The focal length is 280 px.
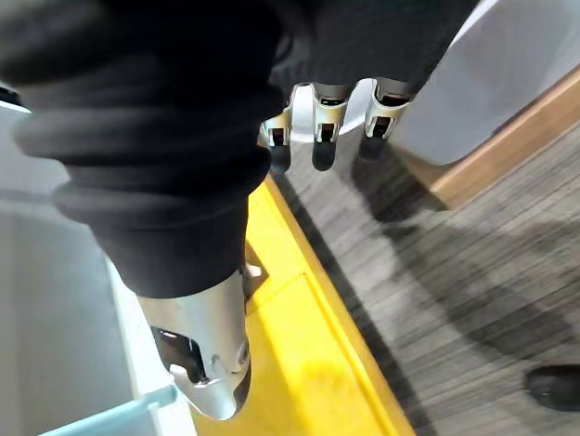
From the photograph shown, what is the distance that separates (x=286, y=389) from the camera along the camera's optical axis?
0.465 metres

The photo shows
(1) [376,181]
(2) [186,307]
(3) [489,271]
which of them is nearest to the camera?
(2) [186,307]

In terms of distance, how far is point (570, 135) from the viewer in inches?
18.55

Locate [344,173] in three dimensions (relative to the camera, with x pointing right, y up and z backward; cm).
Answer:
(14.0, 11.3, -72.7)

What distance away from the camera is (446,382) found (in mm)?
534

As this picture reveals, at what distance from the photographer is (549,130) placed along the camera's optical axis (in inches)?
17.01

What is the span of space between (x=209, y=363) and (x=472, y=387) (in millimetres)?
629

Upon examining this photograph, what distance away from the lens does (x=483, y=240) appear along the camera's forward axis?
52.4 cm

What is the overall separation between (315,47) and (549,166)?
23.66 inches

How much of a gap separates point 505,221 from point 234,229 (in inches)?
23.46

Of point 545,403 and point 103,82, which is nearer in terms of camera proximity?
point 103,82

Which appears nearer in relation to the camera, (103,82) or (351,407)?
(103,82)

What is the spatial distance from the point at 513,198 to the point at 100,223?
2.050ft

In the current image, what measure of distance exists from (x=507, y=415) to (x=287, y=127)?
636 mm

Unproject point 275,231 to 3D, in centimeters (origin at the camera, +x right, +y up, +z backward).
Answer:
(-2.9, -2.6, -55.9)

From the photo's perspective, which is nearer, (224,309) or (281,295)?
(224,309)

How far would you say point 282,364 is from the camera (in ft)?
1.564

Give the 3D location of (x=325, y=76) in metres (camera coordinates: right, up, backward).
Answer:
(0.009, 0.037, -0.075)

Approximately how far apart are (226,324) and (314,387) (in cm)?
44.5

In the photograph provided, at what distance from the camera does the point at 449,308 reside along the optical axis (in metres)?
0.546

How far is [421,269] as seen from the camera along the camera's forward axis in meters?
0.581

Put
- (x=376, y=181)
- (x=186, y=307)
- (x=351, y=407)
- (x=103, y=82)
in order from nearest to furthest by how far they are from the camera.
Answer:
(x=103, y=82) < (x=186, y=307) < (x=351, y=407) < (x=376, y=181)

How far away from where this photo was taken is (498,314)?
499mm
